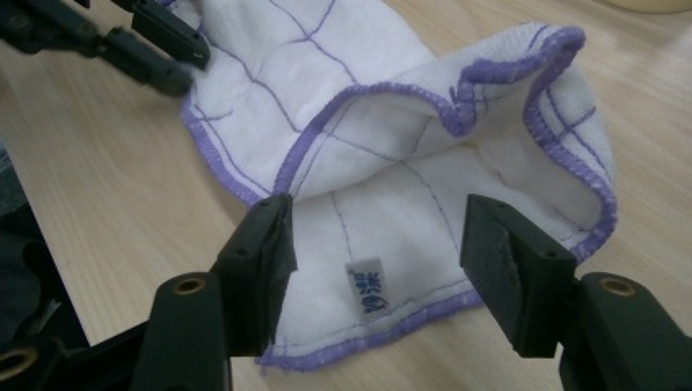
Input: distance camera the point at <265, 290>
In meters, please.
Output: 0.07
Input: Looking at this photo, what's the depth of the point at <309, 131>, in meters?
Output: 0.14
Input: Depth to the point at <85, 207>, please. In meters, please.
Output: 0.19
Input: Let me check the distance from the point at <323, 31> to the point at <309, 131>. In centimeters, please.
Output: 7
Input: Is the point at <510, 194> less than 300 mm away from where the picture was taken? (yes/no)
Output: Yes.
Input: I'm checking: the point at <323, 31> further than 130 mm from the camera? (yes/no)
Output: Yes.
